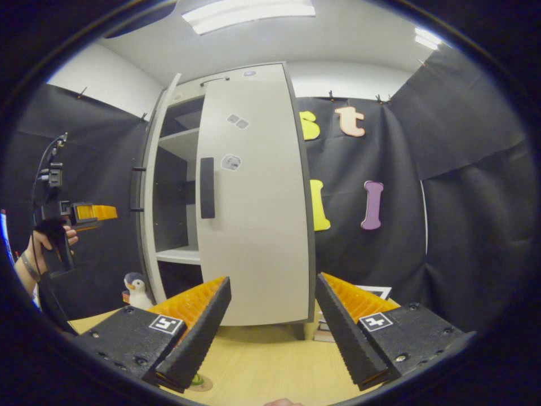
### camera to the toy penguin at pixel (135, 289) distance pls
Measure in cm.
Estimated at 36.1 cm.

### Check: the pale cabinet at pixel (244, 197) nearer than 90 cm to camera?
yep

### Estimate the real-world distance between the dark handle at pixel (207, 188) and the point at (341, 113). Measure in cm.
Estimated: 100.0 cm.

